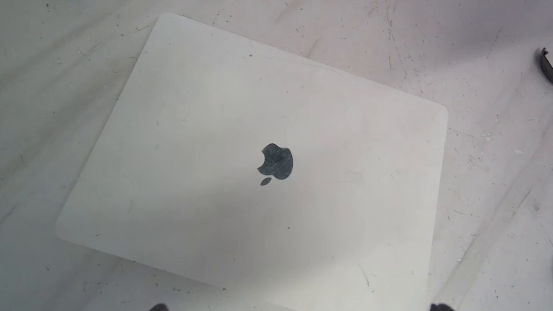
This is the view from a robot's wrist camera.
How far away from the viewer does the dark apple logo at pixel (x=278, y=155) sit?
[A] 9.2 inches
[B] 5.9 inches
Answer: [A] 9.2 inches
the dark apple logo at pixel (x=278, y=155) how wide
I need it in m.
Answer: 0.026 meters
